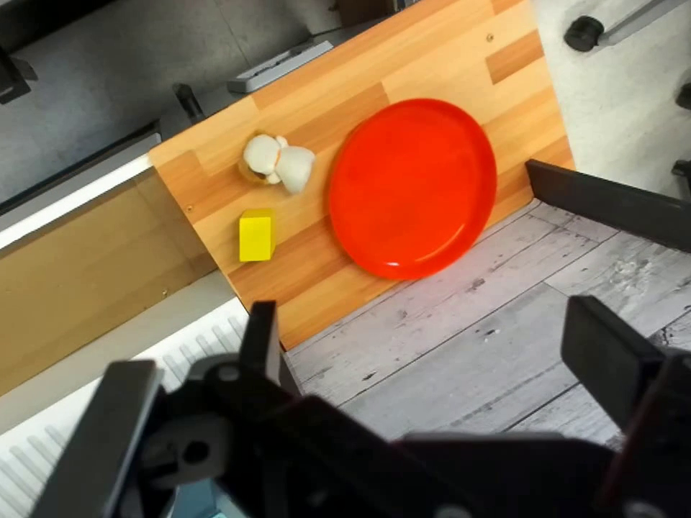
How far off is the point at (363, 411) from whoever took this picture? In inches, please.
16.9 in

How far off is the point at (436, 290) from whoever took this picture? In inches, please.
20.9 in

How far off is the point at (31, 31) from whoever took this picture? In inches, please.
33.0 in

How far off is the point at (154, 222) from whoever took this picture? In inches, please.
22.0 in

How far off is the point at (646, 75) from whoever took this picture? In inches, please.
47.2 in

How far off is the point at (601, 108) from whoever took this picture? In inches, please.
46.8 in

How far from the point at (232, 229) is the point at (31, 31)? In inches, please.
24.7 in

